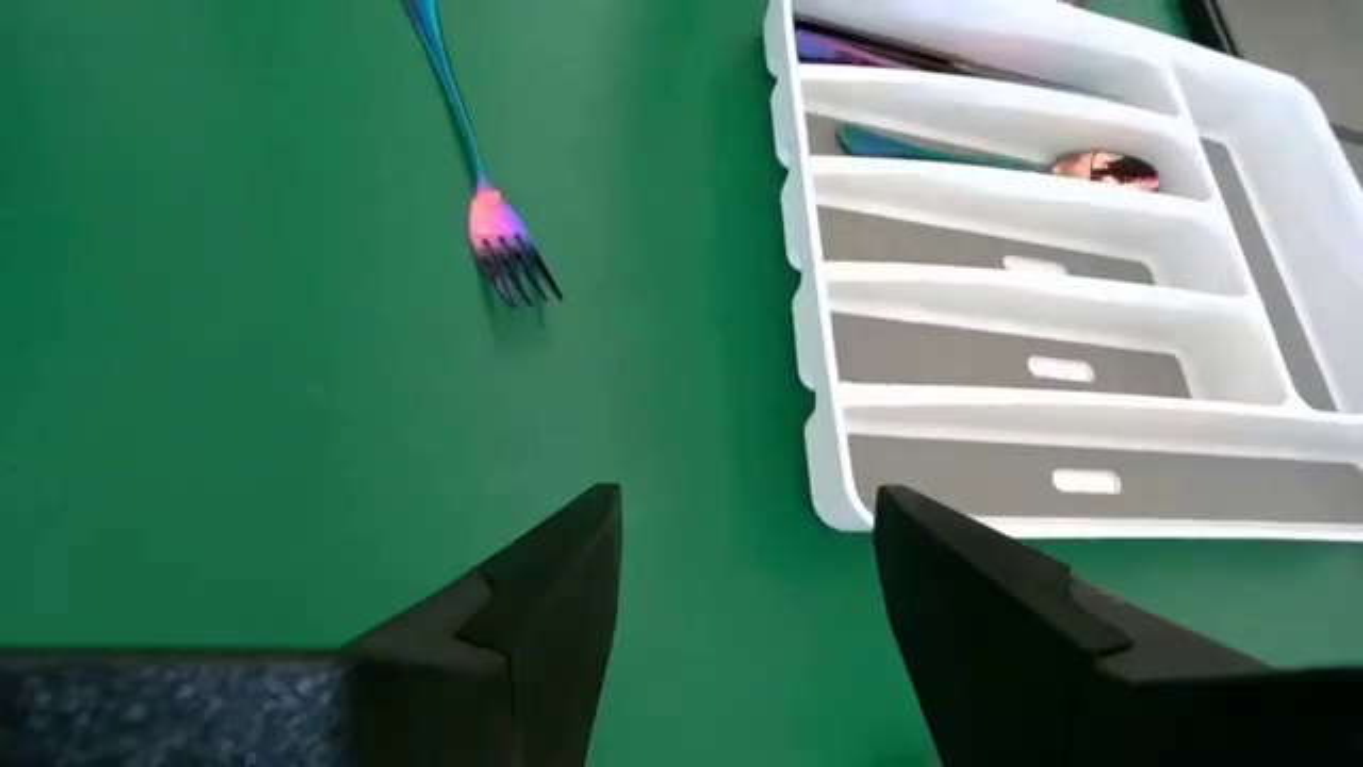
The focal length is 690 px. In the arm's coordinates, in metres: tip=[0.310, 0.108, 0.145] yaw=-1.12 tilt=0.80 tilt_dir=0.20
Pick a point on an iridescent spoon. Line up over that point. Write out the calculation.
Iridescent spoon: at (1099, 167)
Going straight down, the gripper lands at: (612, 604)
Error right in the picture ≈ 0.271 m
Error up in the picture ≈ 0.246 m
Picture right, in the arm's axes = (cos(yaw), sin(yaw)) = (cos(-1.12), sin(-1.12)) = (0.436, -0.900)
Picture up, in the arm's axes = (-sin(yaw), cos(yaw)) = (0.900, 0.436)
Move = error right × picture right + error up × picture up = 0.271 × (0.436, -0.900) + 0.246 × (0.900, 0.436) = (0.340, -0.137) m
Goal = tip + move = (0.310, 0.108) + (0.340, -0.137) = (0.650, -0.029) m
Distance to move = √(0.340² + (-0.137)²) = 0.367 m
Lined up before the move (within 0.02 m)? 0.367 ≥ 0.02, so no
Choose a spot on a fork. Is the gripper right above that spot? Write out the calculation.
Fork: at (507, 258)
Going straight down, the gripper lands at: (612, 604)
Error right in the picture ≈ -0.049 m
Error up in the picture ≈ 0.131 m
Picture right, in the arm's axes = (cos(yaw), sin(yaw)) = (cos(-1.12), sin(-1.12)) = (0.436, -0.900)
Picture up, in the arm's axes = (-sin(yaw), cos(yaw)) = (0.900, 0.436)
Move = error right × picture right + error up × picture up = -0.049 × (0.436, -0.900) + 0.131 × (0.900, 0.436) = (0.097, 0.101) m
Goal = tip + move = (0.310, 0.108) + (0.097, 0.101) = (0.407, 0.209) m
Distance to move = √(0.097² + 0.101²) = 0.140 m
Lined up (within 0.02 m)? 0.140 ≥ 0.02, so no
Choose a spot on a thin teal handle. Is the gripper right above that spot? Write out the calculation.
Thin teal handle: at (863, 141)
Going straight down, the gripper lands at: (612, 604)
Error right in the picture ≈ 0.123 m
Error up in the picture ≈ 0.236 m
Picture right, in the arm's axes = (cos(yaw), sin(yaw)) = (cos(-1.12), sin(-1.12)) = (0.436, -0.900)
Picture up, in the arm's axes = (-sin(yaw), cos(yaw)) = (0.900, 0.436)
Move = error right × picture right + error up × picture up = 0.123 × (0.436, -0.900) + 0.236 × (0.900, 0.436) = (0.266, -0.008) m
Goal = tip + move = (0.310, 0.108) + (0.266, -0.008) = (0.576, 0.100) m
Distance to move = √(0.266² + (-0.008)²) = 0.266 m
Lined up (within 0.02 m)? 0.266 ≥ 0.02, so no
